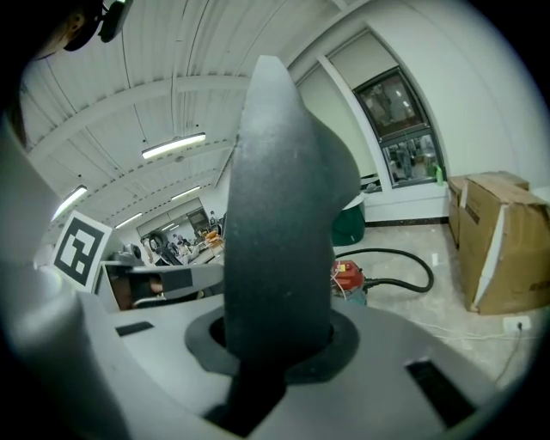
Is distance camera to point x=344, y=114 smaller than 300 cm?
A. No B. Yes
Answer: B
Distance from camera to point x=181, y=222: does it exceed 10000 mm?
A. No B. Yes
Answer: A
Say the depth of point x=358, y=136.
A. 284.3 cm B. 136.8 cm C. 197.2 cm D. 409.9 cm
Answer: B
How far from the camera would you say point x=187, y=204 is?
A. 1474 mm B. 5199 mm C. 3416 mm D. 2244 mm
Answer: B
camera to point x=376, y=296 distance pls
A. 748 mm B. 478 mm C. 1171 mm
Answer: A
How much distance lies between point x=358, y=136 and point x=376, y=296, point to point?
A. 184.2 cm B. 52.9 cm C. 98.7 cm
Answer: A
